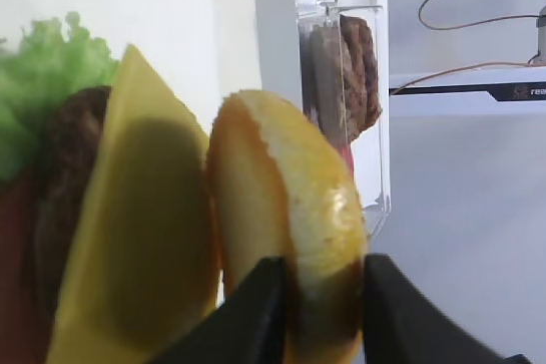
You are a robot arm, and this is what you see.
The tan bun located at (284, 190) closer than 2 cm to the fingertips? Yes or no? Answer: no
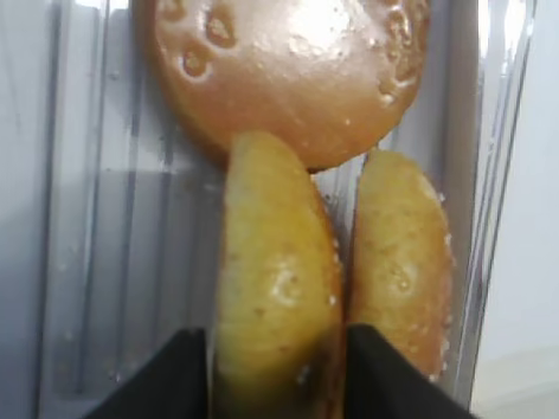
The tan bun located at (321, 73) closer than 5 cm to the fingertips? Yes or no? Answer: no
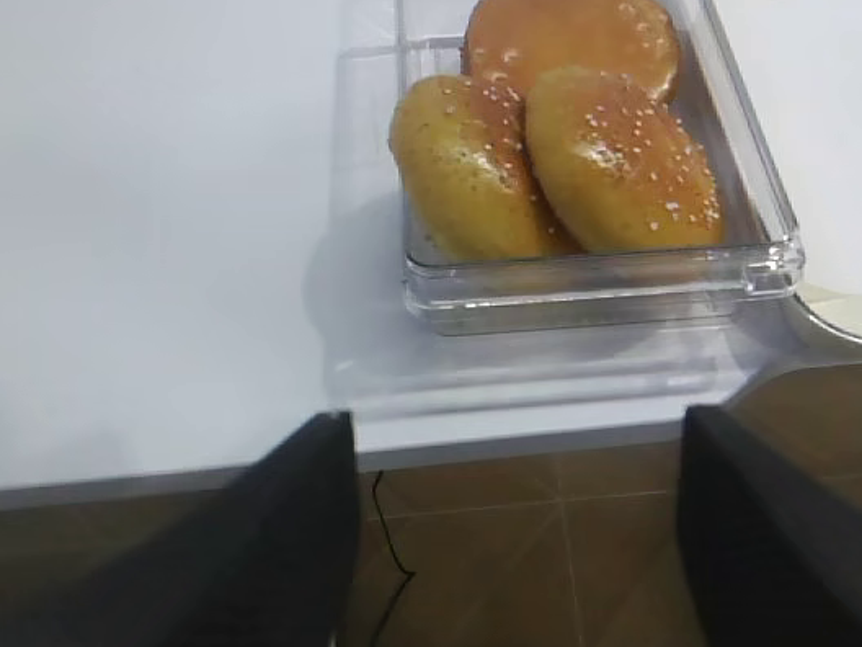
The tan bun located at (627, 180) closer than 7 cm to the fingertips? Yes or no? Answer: no
